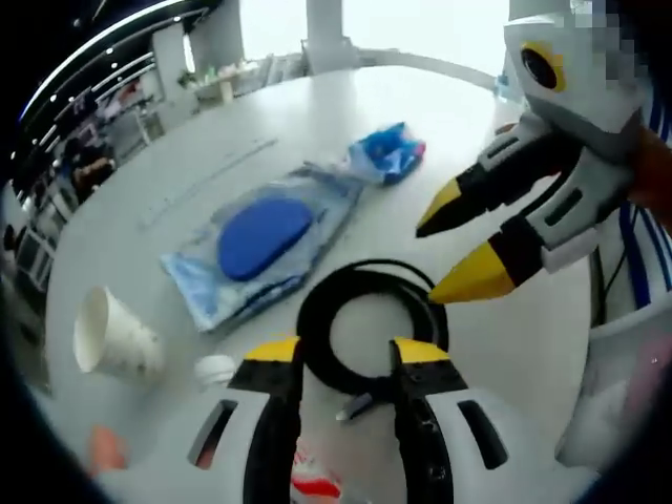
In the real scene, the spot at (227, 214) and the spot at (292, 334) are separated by 5.9 inches, point to point.
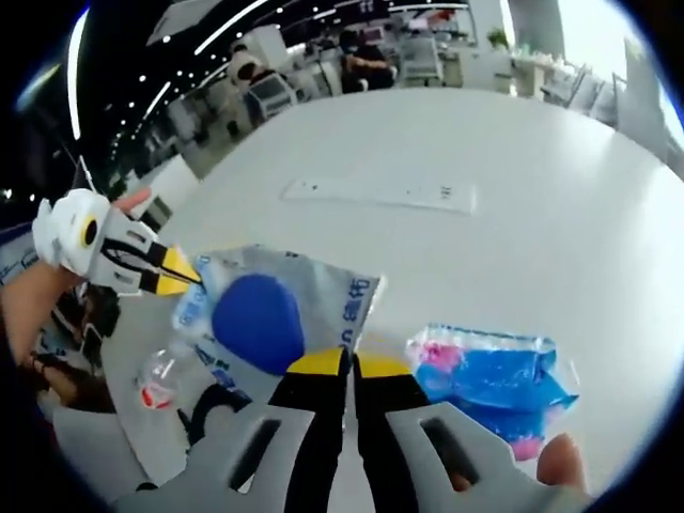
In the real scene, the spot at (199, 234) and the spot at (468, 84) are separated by 114.0 inches, point to point.
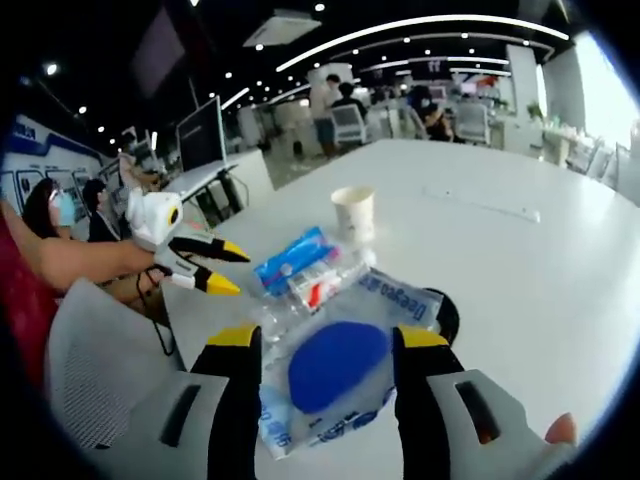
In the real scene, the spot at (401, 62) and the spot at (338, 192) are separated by 131.5 inches, point to point.
